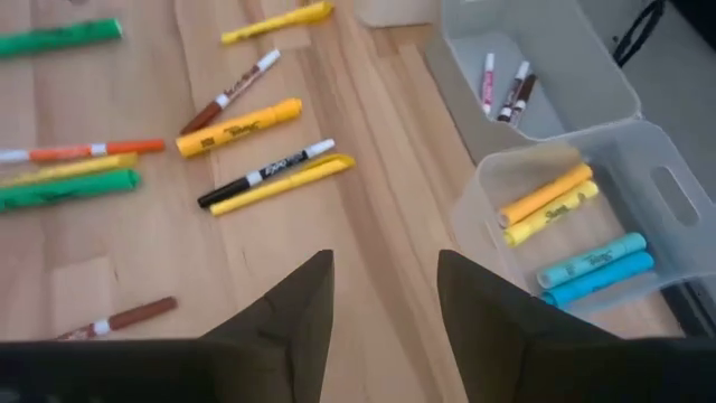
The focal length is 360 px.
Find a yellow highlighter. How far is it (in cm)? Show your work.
Position in the image: (333, 162)
Endpoints: (210, 209), (350, 157)
Span in pixels = sqrt((350 - 210)^2 + (209 - 157)^2) = 149 px
True span: about 13.6 cm
Depth = focal length * true span / span in pixels = 360 * 13.6 / 149 = 32.9 cm
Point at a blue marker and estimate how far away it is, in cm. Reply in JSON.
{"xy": [573, 268], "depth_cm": 32.5}
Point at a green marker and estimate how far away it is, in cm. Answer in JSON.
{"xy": [36, 40], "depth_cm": 34.5}
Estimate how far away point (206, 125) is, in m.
0.349
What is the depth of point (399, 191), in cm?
35.4
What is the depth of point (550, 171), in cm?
36.7
